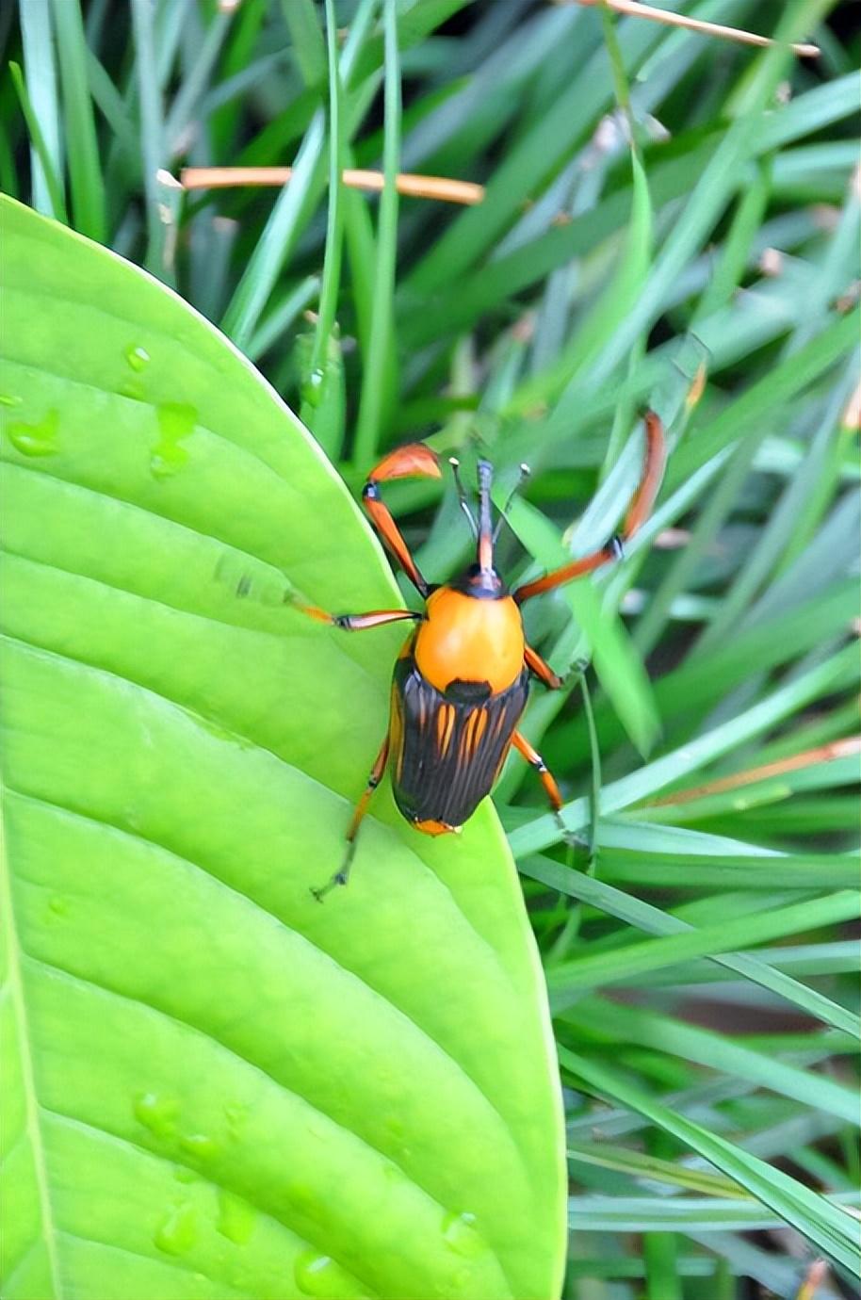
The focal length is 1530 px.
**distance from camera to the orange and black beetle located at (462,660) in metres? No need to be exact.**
0.21

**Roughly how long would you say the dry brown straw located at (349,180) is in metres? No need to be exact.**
0.05

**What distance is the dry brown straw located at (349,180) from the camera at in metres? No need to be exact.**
0.24

